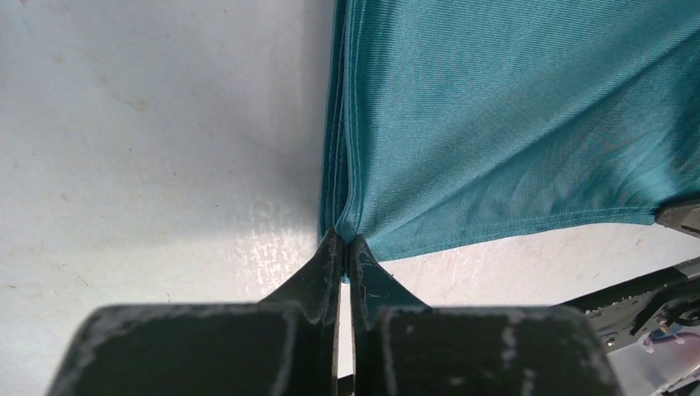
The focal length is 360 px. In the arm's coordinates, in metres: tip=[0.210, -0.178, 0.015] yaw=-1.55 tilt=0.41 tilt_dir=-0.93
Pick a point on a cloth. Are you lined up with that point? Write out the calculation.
Cloth: pixel (513, 129)
Going straight down, the gripper lands at: (341, 228)
Error right in the image: about 0.076 m
Error up in the image: about 0.036 m
Image right, in the arm's axes = (cos(yaw), sin(yaw)) = (cos(-1.55), sin(-1.55)) = (0.021, -1.000)
Image up, in the arm's axes = (-sin(yaw), cos(yaw)) = (1.000, 0.021)
Move = error right * image right + error up * image up = 0.076 * (0.021, -1.000) + 0.036 * (1.000, 0.021) = (0.038, -0.075) m
Goal = tip + move = (0.210, -0.178) + (0.038, -0.075) = (0.248, -0.253) m
Distance to move = sqrt(0.038^2 + (-0.075)^2) = 0.084 m
Lined up (within 0.02 m)? 0.084 >= 0.02, so no
